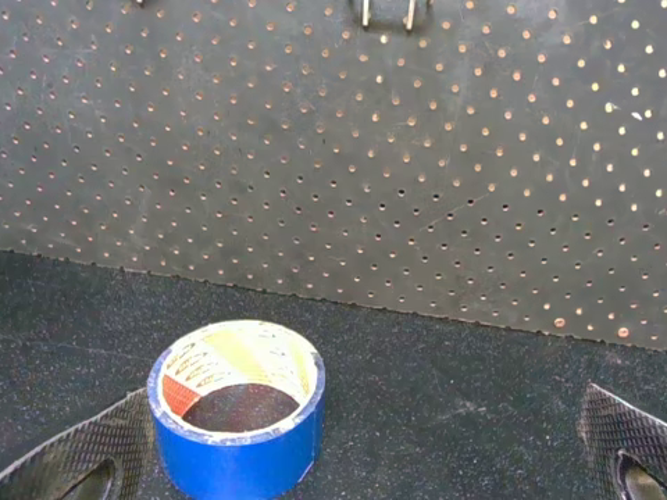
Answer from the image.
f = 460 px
Question: Estimate the distance between the camera and the point at column 232, row 197.
[A] 37 cm
[B] 66 cm
Answer: A

Question: Going by depth from the camera, is the point at column 375, row 463 the nearer one relative to the point at column 22, row 363?
[A] No
[B] Yes
Answer: B

Question: How far away does the roll located at column 238, row 415 sit from the point where this was shot?
[A] 12 cm
[B] 19 cm
[C] 28 cm
Answer: C

